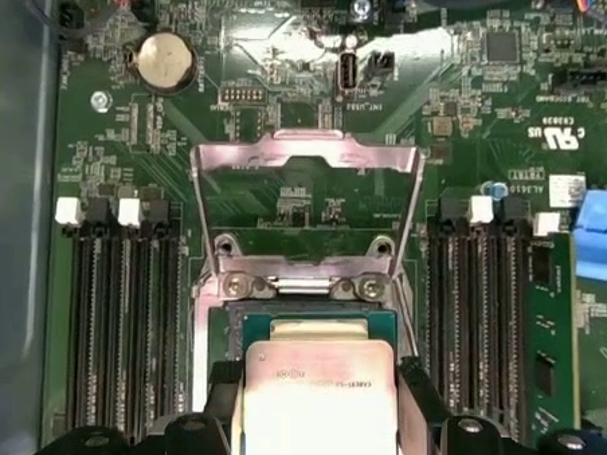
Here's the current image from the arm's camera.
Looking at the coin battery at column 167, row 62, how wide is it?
Around 2 centimeters

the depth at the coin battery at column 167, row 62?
Around 19 centimeters

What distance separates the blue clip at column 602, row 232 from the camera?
Around 18 centimeters

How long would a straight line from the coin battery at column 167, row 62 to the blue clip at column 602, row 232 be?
Around 16 centimeters

